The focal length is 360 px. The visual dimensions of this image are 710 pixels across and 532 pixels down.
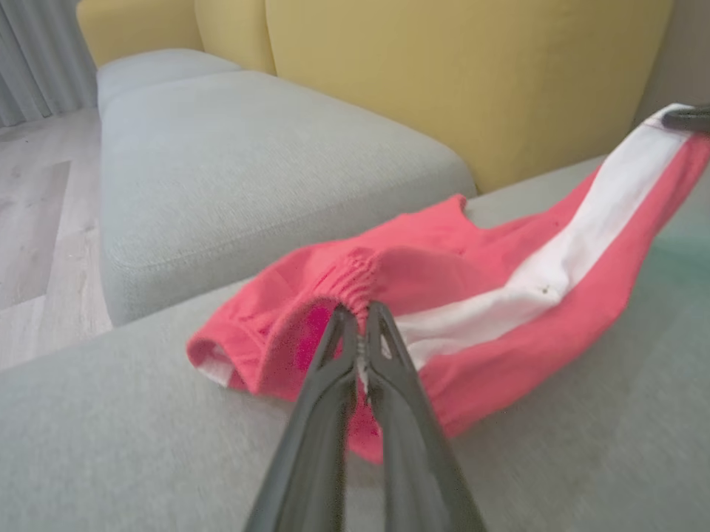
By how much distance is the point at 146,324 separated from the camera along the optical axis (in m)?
0.279

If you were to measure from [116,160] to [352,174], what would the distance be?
452 millimetres

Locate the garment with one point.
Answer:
(448, 254)

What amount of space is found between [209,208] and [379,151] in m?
0.264

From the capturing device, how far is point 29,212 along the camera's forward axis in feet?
4.425

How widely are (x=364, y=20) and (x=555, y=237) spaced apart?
2.454ft

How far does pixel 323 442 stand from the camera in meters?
0.062

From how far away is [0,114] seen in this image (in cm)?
255.1

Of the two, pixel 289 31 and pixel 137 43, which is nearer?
pixel 289 31

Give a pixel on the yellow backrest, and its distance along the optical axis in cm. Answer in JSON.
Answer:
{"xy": [464, 82], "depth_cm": 59.6}

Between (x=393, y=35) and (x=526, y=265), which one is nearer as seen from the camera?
(x=526, y=265)

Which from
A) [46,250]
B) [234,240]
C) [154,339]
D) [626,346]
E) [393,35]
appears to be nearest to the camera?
[626,346]

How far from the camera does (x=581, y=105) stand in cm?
54.0

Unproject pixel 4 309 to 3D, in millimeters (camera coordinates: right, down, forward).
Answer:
(-890, 111, 888)

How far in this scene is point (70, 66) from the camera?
2.646 meters

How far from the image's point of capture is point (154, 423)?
0.652 feet

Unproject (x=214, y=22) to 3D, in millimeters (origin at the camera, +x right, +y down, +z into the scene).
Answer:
(-691, -1198, 1795)

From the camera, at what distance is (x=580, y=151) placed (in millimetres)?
596

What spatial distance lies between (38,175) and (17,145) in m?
0.794
